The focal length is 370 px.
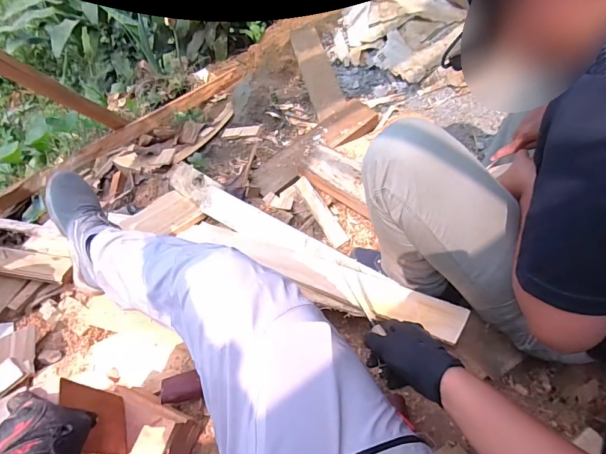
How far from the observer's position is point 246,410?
43.6cm

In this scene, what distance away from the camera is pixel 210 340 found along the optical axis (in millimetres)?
470

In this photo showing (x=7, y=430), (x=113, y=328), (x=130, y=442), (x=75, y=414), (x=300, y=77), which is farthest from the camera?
(x=300, y=77)

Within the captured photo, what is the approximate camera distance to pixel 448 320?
0.665m

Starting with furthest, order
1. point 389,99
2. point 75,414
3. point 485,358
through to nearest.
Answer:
point 389,99
point 485,358
point 75,414

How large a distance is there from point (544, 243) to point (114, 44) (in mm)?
2728

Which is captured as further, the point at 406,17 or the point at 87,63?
the point at 87,63

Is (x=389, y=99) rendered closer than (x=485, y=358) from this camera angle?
No

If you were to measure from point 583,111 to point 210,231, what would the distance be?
0.875 m

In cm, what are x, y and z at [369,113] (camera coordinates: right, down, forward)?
(22.0, -37.8, 123.7)

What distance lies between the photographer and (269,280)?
503mm

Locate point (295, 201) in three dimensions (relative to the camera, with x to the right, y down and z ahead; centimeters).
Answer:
(-2.2, -7.4, 108.4)

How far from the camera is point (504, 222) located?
1.810 ft

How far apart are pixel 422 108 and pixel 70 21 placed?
7.152 feet

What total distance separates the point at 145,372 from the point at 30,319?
490mm

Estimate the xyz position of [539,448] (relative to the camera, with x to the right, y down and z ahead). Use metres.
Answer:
(0.234, 0.219, 0.369)

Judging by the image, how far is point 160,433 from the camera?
600 millimetres

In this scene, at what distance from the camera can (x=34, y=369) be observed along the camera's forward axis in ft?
2.674

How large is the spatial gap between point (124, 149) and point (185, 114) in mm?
287

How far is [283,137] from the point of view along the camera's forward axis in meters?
1.418

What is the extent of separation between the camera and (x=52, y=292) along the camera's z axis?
3.426 feet

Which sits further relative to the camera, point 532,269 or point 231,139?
point 231,139

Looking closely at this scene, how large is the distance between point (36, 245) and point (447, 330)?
114.2 centimetres
